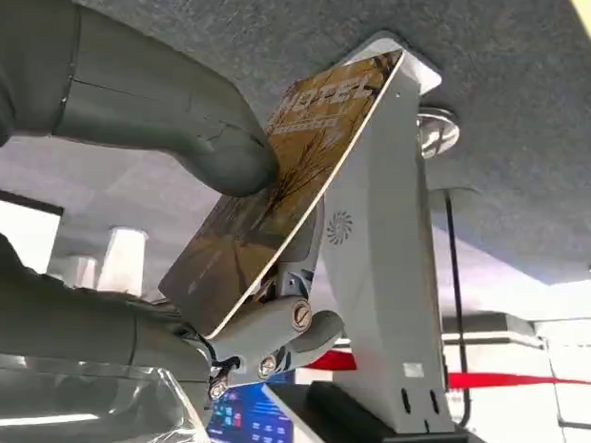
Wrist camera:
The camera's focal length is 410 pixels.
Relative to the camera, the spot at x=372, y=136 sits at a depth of 109 centimetres.
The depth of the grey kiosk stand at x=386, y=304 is 95 centimetres.
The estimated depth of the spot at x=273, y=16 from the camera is 109 centimetres.
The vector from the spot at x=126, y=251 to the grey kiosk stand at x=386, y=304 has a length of 215 centimetres.
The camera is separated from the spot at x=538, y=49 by 119 centimetres.
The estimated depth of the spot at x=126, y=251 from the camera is 264 centimetres.
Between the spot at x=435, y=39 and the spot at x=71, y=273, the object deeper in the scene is the spot at x=71, y=273.
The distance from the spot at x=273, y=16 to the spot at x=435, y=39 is 45 centimetres.
